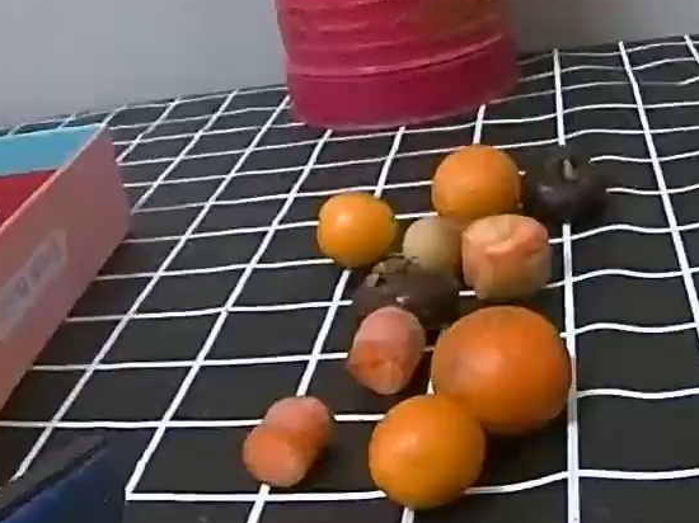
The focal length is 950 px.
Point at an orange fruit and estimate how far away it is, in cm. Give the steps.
Position in the image: (428, 444)
Endpoints: (385, 493), (467, 410)
Size in pixels = √((467 - 385)² + (493 - 410)²) = 117 px
True size ≈ 3.3 cm
Depth = focal length × true size / size in pixels = 950 × 3.3 / 117 = 26.8 cm
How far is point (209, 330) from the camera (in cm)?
38.8
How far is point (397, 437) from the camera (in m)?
0.26
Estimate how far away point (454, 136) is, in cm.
55.3
